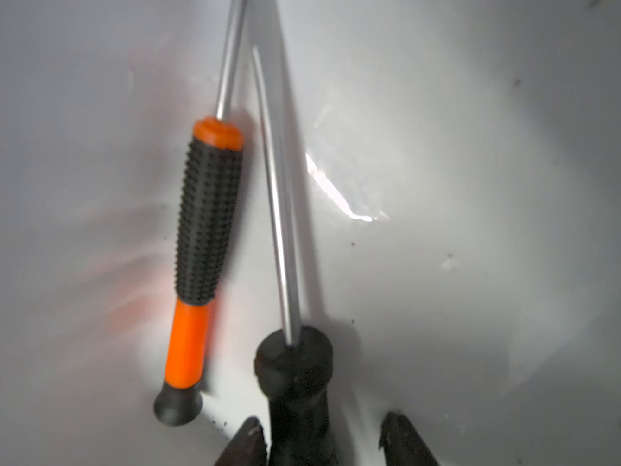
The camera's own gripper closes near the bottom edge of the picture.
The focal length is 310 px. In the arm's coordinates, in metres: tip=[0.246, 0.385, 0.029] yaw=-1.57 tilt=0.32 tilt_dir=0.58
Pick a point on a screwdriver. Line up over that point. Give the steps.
Screwdriver: pixel (217, 138)
Going straight down, the gripper lands at: (324, 438)
Offset right in the picture ~ -0.023 m
Offset up in the picture ~ 0.080 m
Picture right, in the arm's axes = (cos(yaw), sin(yaw)) = (cos(-1.57), sin(-1.57)) = (0.001, -1.000)
Picture up, in the arm's axes = (-sin(yaw), cos(yaw)) = (1.000, 0.001)
Move = offset right * picture right + offset up * picture up = -0.023 * (0.001, -1.000) + 0.080 * (1.000, 0.001) = (0.080, 0.023) m
Target = tip + move = (0.246, 0.385) + (0.080, 0.023) = (0.326, 0.408) m
Length of the move = sqrt(0.080**2 + 0.023**2) = 0.083 m
Already lined up (within 0.02 m)? 0.083 >= 0.02, so no
